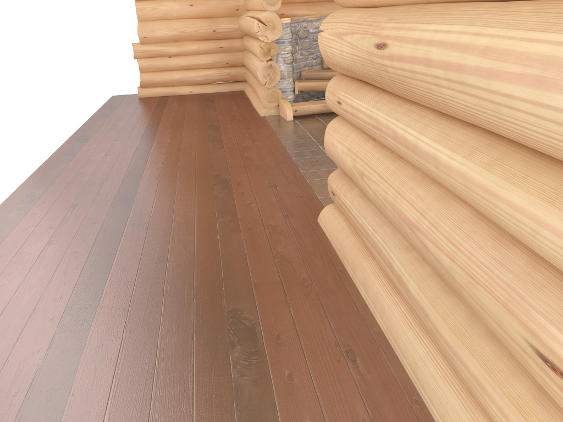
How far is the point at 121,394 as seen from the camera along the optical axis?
2303 millimetres

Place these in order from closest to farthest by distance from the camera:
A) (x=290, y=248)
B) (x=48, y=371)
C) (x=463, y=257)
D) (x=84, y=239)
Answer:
(x=463, y=257) < (x=48, y=371) < (x=290, y=248) < (x=84, y=239)

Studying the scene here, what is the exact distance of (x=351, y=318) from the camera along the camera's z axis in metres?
2.77

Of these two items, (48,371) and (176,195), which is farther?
(176,195)

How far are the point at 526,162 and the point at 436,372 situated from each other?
107cm

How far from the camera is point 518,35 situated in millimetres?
1413

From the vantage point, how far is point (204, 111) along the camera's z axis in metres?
8.86

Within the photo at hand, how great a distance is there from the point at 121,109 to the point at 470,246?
29.1 ft

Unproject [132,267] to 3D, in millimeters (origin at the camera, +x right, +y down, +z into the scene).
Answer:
(-1058, 401, 3468)

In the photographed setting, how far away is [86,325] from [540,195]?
2.47 metres

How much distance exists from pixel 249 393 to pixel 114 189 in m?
3.39

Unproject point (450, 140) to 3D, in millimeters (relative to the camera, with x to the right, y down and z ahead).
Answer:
(669, -278, 1937)

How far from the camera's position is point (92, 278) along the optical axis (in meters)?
3.35

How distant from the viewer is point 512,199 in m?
1.51

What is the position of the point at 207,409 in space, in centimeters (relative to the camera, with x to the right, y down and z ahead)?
(-33, 89, 219)

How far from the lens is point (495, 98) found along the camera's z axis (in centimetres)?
149

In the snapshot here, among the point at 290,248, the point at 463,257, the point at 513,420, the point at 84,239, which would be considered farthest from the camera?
the point at 84,239

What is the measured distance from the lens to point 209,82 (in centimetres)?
1084

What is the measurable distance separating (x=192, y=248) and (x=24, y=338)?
51.3 inches

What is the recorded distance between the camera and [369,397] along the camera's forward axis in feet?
7.24

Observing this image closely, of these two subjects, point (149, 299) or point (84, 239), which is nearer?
point (149, 299)

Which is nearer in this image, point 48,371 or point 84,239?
point 48,371

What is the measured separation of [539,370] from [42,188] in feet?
16.7
